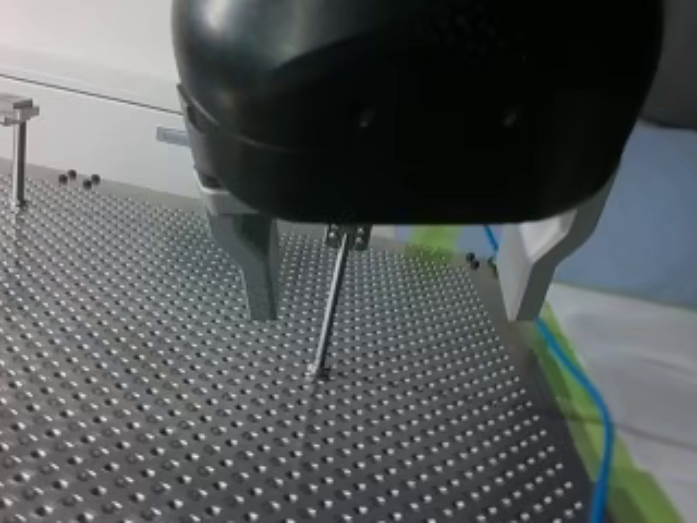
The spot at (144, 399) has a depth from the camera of 16.8in.
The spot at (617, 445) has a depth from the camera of 19.7in.
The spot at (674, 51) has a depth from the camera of 52.1in.
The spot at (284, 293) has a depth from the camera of 25.1in.
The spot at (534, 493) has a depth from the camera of 16.5in.
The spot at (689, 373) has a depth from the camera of 27.6in.
